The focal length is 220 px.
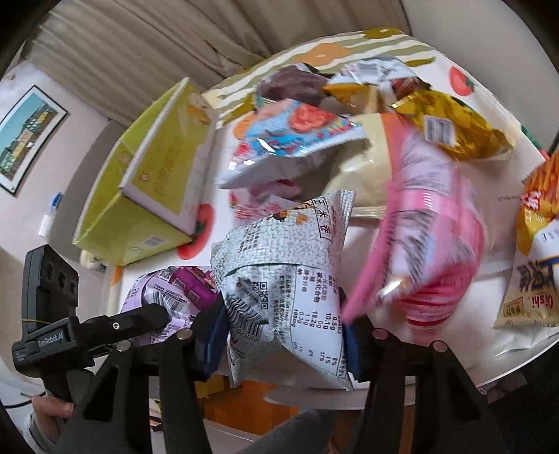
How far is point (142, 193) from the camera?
0.191 m

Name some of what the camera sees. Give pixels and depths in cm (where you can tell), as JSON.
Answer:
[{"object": "open box", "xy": [140, 210], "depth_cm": 19.1}, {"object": "heaped snack packets", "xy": [349, 115]}, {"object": "table", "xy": [489, 279]}, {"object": "grey-white printed packet", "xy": [283, 300], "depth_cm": 9.4}]

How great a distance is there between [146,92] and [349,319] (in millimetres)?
1715

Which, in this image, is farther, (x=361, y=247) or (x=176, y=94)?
(x=176, y=94)

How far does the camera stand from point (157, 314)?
0.404 feet

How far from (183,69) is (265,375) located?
1.583m

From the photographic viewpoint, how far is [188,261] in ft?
0.798

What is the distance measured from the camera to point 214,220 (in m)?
0.247

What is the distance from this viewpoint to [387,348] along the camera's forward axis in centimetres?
6.6

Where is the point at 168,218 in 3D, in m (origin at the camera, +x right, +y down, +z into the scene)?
(-0.129, -0.023, 0.224)

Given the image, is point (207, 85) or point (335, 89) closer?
point (335, 89)

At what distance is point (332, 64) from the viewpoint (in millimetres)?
570

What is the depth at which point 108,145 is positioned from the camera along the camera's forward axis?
1014 mm

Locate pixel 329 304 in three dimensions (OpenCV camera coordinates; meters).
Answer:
(0.022, 0.029, 0.090)

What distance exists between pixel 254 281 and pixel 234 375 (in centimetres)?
5.4

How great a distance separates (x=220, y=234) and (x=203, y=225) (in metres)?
0.036

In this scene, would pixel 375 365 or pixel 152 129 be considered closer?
pixel 375 365

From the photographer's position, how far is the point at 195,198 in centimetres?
27.3
